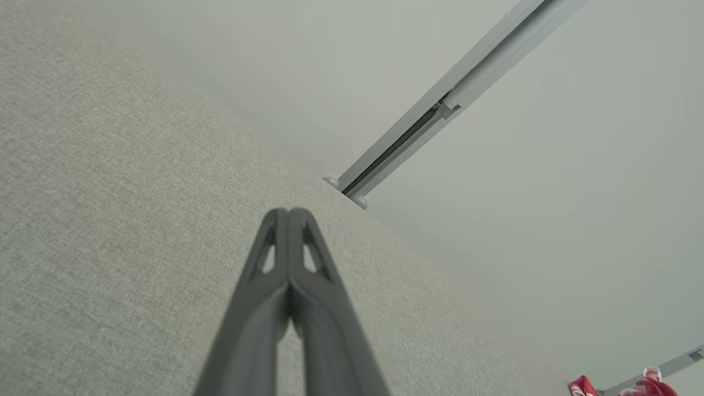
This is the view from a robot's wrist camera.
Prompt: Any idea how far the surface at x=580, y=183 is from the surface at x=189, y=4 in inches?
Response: 32.6

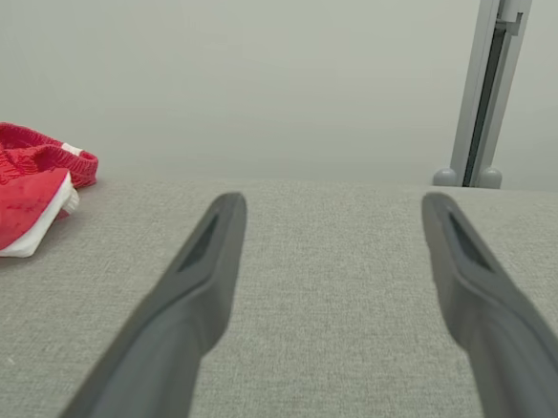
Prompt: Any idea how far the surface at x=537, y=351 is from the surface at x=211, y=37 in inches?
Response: 28.1

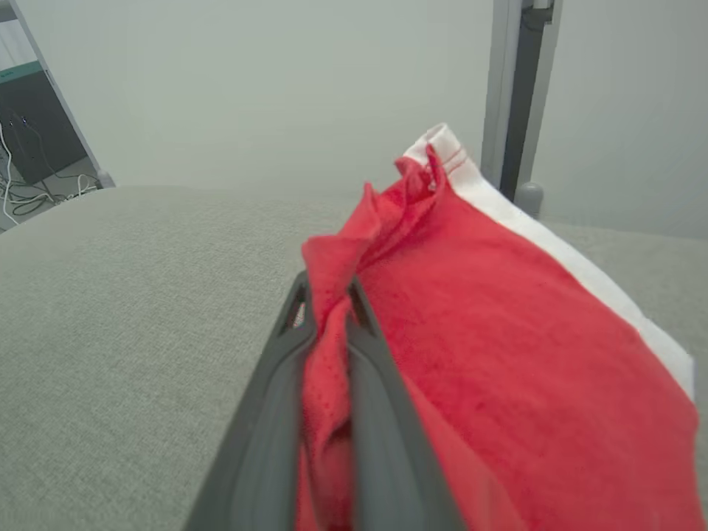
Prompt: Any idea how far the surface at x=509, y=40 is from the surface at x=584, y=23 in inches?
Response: 3.4

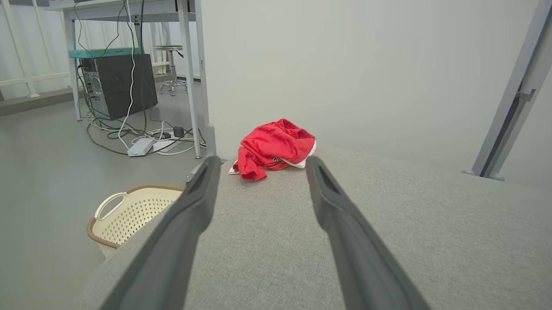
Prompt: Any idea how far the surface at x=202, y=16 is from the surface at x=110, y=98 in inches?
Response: 46.8

